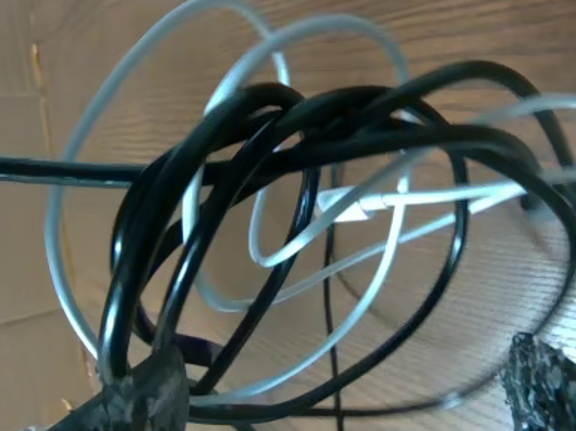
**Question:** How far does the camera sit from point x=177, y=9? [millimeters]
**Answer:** 453 millimeters

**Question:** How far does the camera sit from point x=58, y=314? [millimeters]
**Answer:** 927 millimeters

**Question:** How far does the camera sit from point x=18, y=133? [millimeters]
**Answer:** 865 millimeters

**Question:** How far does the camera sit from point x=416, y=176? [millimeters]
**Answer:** 294 millimeters

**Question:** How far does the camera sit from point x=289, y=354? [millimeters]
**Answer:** 432 millimeters

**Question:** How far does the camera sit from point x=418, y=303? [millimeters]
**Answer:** 308 millimeters

